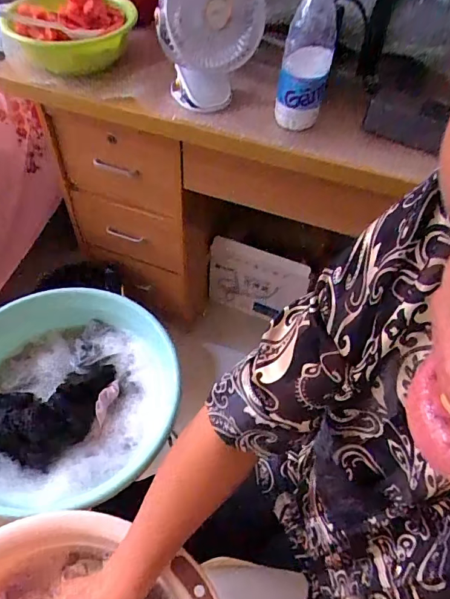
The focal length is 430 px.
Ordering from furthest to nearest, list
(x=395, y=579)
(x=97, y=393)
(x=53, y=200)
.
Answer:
(x=53, y=200), (x=97, y=393), (x=395, y=579)

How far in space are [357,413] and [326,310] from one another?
76mm

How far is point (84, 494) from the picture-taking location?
20.91 inches

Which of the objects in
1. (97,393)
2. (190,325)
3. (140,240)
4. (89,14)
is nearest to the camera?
(97,393)

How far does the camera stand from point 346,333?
0.31 m

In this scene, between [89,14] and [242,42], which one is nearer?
[242,42]

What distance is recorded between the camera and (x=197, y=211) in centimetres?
115.1

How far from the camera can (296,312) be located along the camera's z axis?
386 mm

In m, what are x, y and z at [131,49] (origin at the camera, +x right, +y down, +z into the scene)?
(-0.185, -0.490, 0.860)

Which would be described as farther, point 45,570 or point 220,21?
point 220,21

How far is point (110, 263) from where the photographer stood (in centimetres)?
120.4

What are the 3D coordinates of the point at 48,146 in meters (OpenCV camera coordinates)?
(-0.496, -0.428, 1.203)

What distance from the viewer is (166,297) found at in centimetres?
131.3

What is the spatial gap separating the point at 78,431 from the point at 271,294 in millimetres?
816

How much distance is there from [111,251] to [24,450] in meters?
0.69

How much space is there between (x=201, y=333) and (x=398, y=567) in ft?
3.80

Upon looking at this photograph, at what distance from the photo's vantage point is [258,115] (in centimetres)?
76.8

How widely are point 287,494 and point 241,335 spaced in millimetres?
935

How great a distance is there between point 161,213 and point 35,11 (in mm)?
461

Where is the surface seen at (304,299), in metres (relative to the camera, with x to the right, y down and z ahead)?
(0.072, 0.001, 0.396)

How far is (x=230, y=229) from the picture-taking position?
127.5cm

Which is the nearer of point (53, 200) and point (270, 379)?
point (270, 379)

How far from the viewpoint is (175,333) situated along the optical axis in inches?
54.90
